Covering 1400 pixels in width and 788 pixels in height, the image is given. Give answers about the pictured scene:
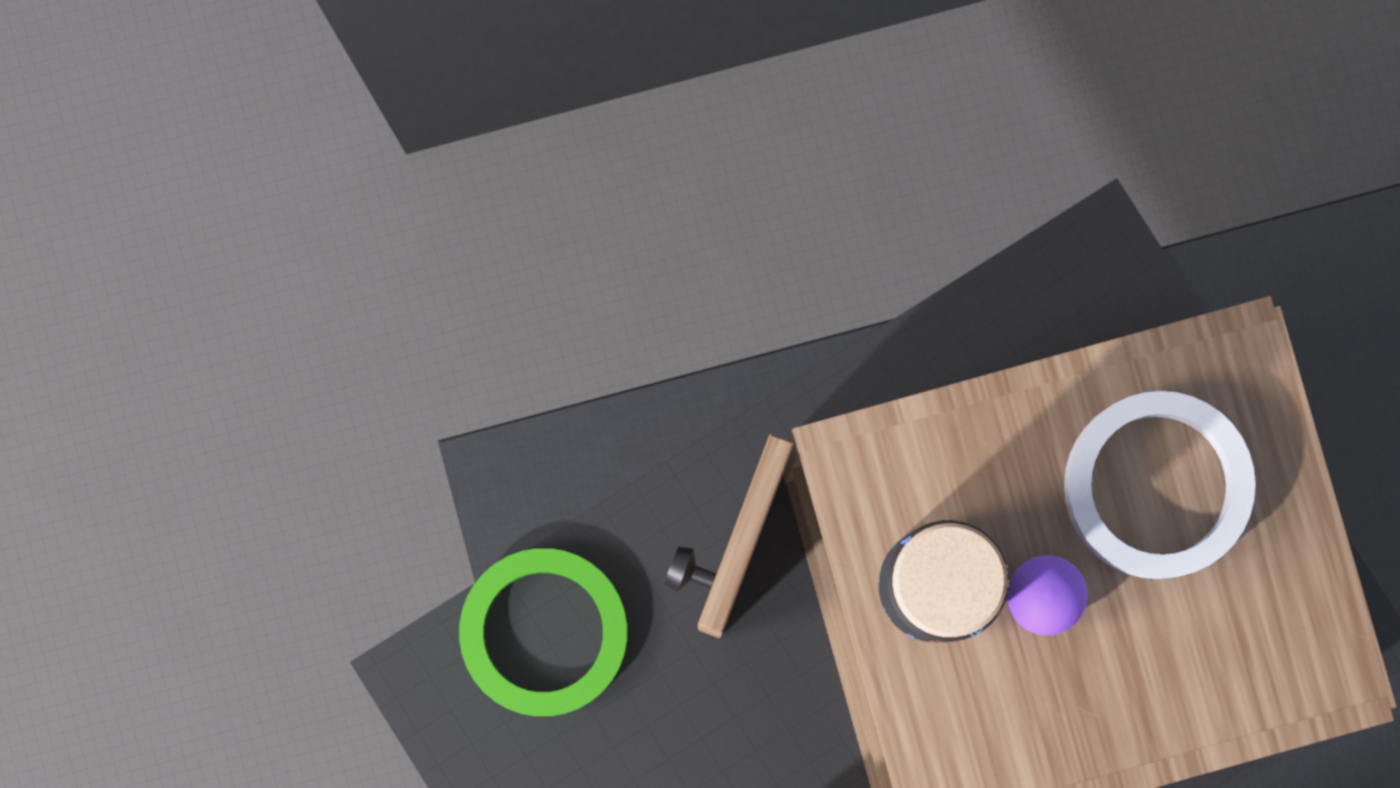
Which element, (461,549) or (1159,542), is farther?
(461,549)

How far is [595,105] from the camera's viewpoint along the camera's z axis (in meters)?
3.33

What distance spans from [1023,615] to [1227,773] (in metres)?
0.43

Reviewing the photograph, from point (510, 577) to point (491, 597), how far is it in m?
0.02

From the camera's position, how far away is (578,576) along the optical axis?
2.38 metres

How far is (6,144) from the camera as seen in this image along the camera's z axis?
3324 millimetres

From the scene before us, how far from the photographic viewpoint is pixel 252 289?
3.31m

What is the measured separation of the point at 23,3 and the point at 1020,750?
1597 mm

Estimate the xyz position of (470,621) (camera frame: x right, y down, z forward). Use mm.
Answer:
(-145, 143, 2375)

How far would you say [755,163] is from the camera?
3322 millimetres

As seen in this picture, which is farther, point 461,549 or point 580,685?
point 461,549

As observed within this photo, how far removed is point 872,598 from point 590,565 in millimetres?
368

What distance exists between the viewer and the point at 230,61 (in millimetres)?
3329

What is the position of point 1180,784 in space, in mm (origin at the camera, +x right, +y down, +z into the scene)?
(305, 248, 2391)

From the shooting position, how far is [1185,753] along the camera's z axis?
2.04 metres

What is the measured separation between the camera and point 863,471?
2053mm

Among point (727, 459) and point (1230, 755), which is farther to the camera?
point (727, 459)
